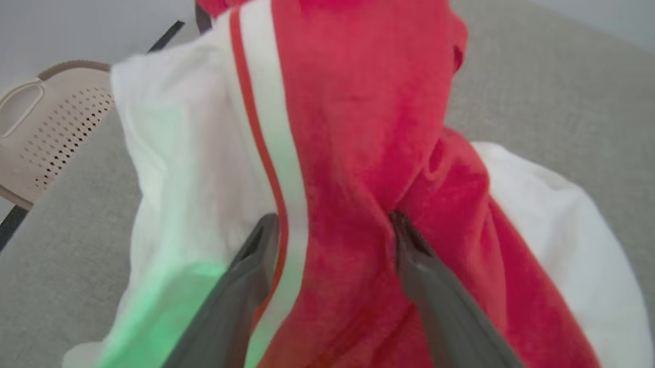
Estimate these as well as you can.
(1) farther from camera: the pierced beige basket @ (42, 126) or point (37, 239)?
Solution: pierced beige basket @ (42, 126)
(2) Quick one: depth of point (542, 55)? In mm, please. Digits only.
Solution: 189
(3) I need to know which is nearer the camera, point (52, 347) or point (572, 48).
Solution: point (52, 347)
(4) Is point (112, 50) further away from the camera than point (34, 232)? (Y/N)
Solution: Y.
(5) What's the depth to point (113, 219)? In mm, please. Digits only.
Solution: 144
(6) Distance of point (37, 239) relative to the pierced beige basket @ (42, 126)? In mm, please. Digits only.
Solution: 473
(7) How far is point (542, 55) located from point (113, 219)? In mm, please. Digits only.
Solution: 297
